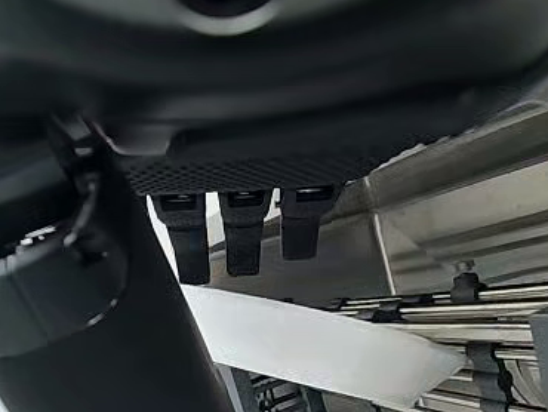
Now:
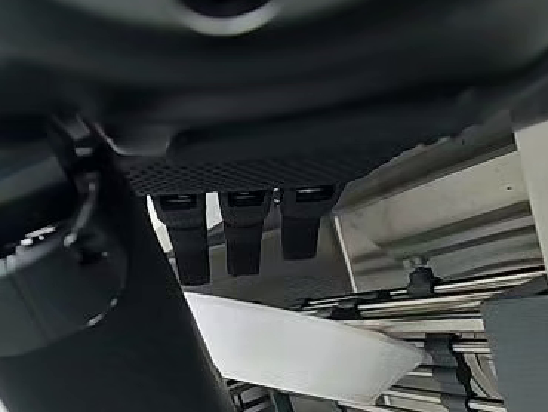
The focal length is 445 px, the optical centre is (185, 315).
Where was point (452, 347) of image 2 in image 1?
[494, 353]
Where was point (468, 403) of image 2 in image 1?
[508, 410]
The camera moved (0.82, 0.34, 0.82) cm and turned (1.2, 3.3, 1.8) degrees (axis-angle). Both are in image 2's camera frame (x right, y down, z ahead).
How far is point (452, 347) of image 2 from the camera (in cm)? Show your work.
Same point in image 1: (494, 353)
Lens distortion: small
With the camera's turn undone = (494, 353) rotated by (-1.2, -3.3, -1.8) degrees = (459, 352)
Shift in x = 459 − 452 = 7 px, too small to triangulate
Depth ≈ 20.5 cm
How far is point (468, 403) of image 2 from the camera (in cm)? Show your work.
Same point in image 1: (508, 410)
Lens distortion: small
With the camera's turn undone = (508, 410) rotated by (-1.2, -3.3, -1.8) degrees = (474, 406)
Shift in x = 474 − 468 = 6 px, too small to triangulate
Depth ≈ 20.9 cm
